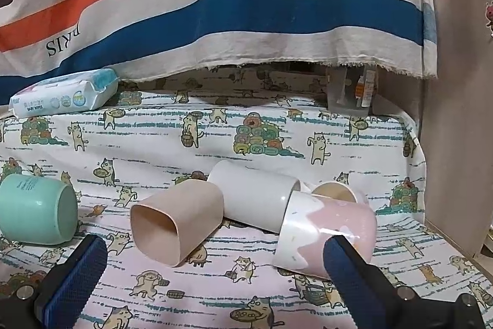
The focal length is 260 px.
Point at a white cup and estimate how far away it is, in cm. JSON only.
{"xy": [252, 199], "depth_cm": 32.2}
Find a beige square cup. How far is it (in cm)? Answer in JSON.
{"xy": [178, 222], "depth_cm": 25.6}
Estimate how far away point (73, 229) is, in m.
0.296
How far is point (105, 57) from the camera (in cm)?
43.9
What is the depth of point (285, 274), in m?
0.253
